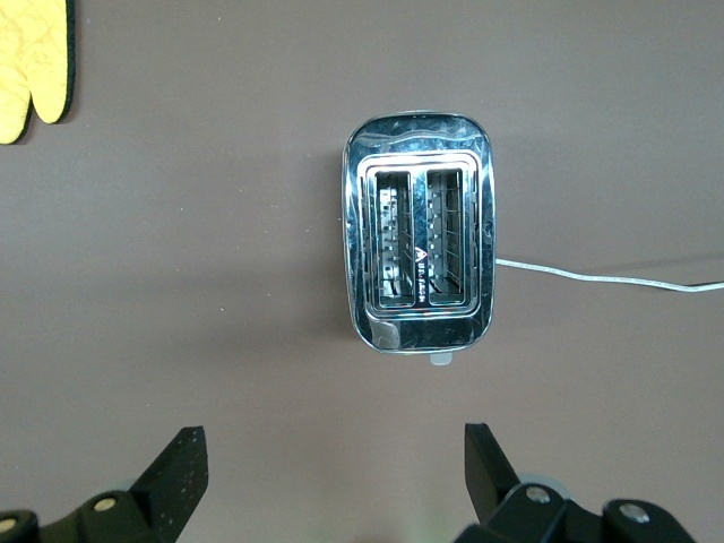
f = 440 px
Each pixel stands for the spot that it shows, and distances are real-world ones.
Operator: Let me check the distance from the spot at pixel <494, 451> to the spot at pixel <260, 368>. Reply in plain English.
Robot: The distance is about 57.4cm.
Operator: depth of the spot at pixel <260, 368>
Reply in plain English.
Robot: About 65.8cm from the camera.
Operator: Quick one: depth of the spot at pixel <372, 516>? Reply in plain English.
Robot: 69.5cm, roughly.
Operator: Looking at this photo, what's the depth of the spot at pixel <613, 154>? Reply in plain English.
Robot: Close to 60.4cm.
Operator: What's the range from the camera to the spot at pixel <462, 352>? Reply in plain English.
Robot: Its depth is about 65.1cm.
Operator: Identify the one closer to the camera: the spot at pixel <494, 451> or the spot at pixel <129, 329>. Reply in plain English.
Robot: The spot at pixel <494, 451>, I think.
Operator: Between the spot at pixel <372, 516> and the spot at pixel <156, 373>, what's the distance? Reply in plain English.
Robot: Looks like 40.6cm.
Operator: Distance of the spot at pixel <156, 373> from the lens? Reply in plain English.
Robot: It's roughly 66.1cm from the lens.
